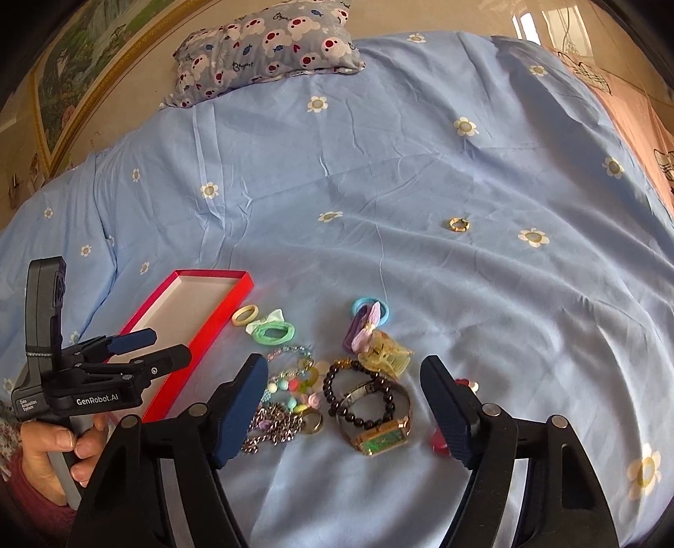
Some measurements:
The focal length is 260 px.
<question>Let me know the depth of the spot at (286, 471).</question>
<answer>Relative to the camera, the spot at (286, 471) sits at a depth of 15.1 centimeters.</answer>
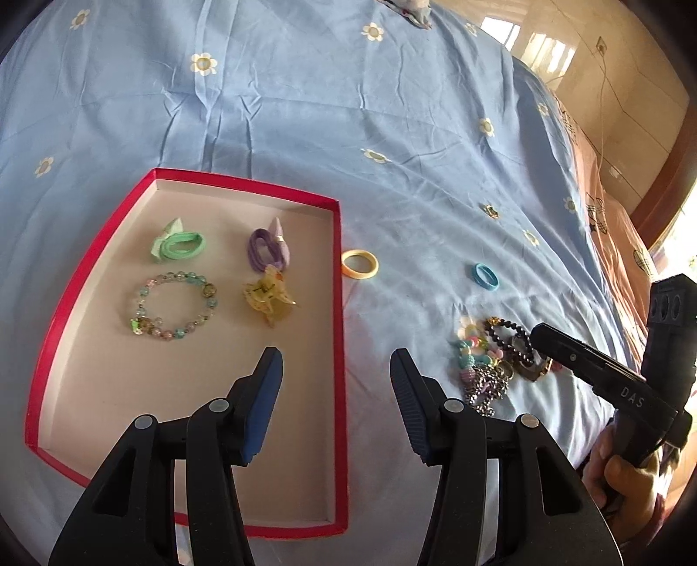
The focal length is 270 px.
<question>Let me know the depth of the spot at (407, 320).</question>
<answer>Relative to the camera, the spot at (407, 320) sits at a depth of 23.3 centimeters.</answer>
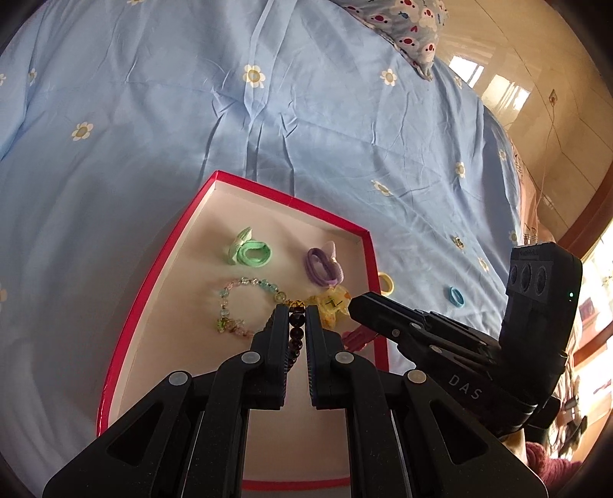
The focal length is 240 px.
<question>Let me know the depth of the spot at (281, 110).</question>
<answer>Relative to the camera, the spot at (281, 110) sits at a depth of 37.6 centimeters.</answer>
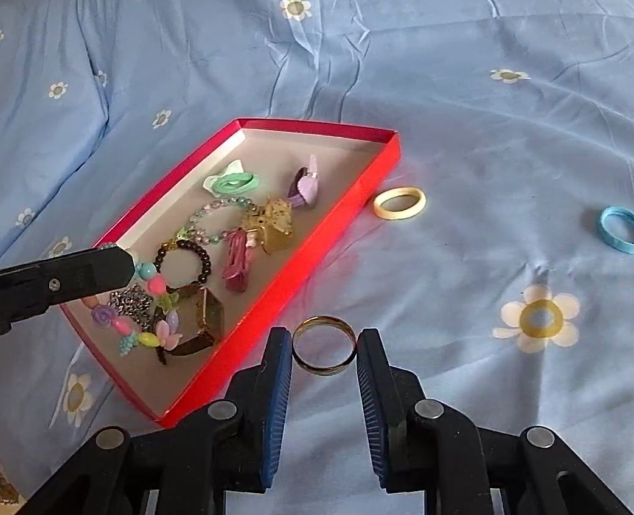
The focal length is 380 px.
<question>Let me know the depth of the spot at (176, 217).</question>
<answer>Relative to the camera, the spot at (176, 217) sits at a depth of 35.8 centimeters.</answer>
